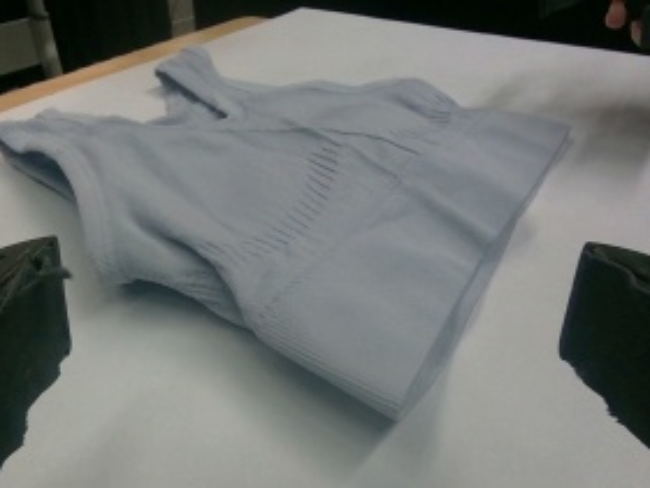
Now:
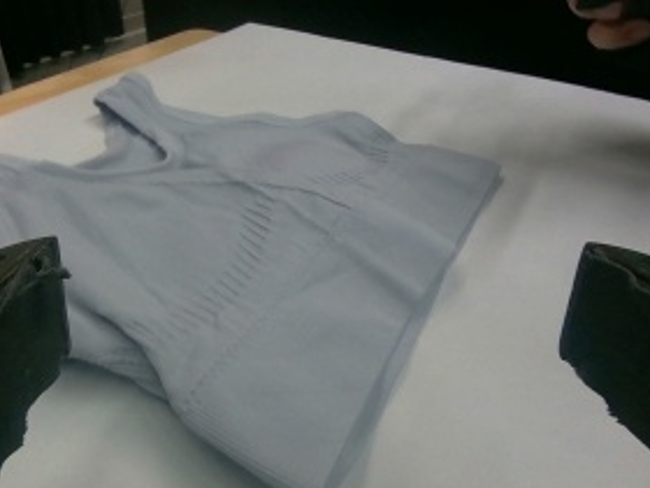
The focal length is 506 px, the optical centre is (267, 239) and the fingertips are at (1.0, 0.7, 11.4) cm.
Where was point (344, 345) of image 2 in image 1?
[417, 278]
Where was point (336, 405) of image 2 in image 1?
[412, 328]
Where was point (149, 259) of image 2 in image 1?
[218, 195]
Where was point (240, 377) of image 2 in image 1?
[315, 296]
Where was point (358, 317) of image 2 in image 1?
[429, 255]
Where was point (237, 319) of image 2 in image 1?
[309, 248]
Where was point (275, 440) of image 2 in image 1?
[353, 351]
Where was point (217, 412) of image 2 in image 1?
[293, 325]
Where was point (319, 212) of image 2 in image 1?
[386, 157]
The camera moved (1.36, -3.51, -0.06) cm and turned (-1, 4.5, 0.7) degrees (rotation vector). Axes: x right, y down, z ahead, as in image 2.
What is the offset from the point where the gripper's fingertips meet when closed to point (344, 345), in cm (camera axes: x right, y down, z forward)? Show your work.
Match in image 1: (417, 278)
Lens distortion: small
Without the rotation = (417, 278) rotated by (1, -4.5, -0.7) degrees = (375, 267)
Shift in y = 267 − 345 = -78 px
Pixels from centre = 267 − 239 = 28 px
Depth = (focal length × move down − pixels from centre × move ahead) / shift = (506 × (-3.51) − 28 × (-0.06)) / (-78) = (-1776.06 − (-1.68)) / (-78) = -1774.38 / (-78) = 22.7 cm
Right of the camera = (x − centre x) × depth / focal length = (344 − 267) × 22.7 / 506 = 3.5 cm
Down from the camera = (y − centre y) × depth / focal length = (345 − 239) × 22.7 / 506 = 4.8 cm
Offset = (right, down, depth) − fingertips = (3.5, 4.8, 22.7) − (1.0, 0.7, 11.4) = (2.5, 4.1, 11.3) cm
Would the fingertips close on that exact spot? no
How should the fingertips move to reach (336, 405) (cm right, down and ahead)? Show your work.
Match in image 1: (412, 328)
Lens distortion: small
Without the rotation = (412, 328) rotated by (1, -4.5, -0.7) degrees = (371, 316)
Shift in y = 316 − 405 = -89 px
Pixels from centre = 316 − 239 = 77 px
Depth = (focal length × move down − pixels from centre × move ahead) / shift = (506 × (-3.51) − 77 × (-0.06)) / (-89) = (-1776.06 − (-4.62)) / (-89) = -1771.44 / (-89) = 19.9 cm
Right of the camera = (x − centre x) × depth / focal length = (336 − 267) × 19.9 / 506 = 2.7 cm
Down from the camera = (y − centre y) × depth / focal length = (405 − 239) × 19.9 / 506 = 6.5 cm
Offset = (right, down, depth) − fingertips = (2.7, 6.5, 19.9) − (1.0, 0.7, 11.4) = (1.7, 5.8, 8.5) cm
Would the fingertips close on that exact spot? no
